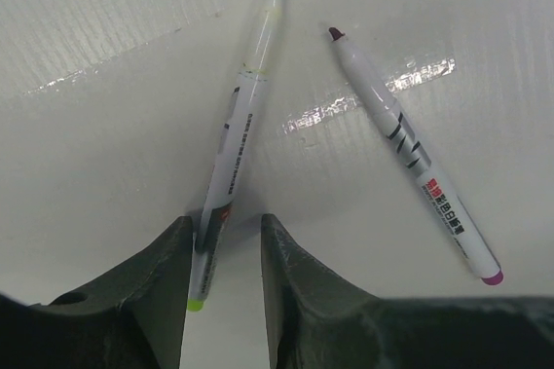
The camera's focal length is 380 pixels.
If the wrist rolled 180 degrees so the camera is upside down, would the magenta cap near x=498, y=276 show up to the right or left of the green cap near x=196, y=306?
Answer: left
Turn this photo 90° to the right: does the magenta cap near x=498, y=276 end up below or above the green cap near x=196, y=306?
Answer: below
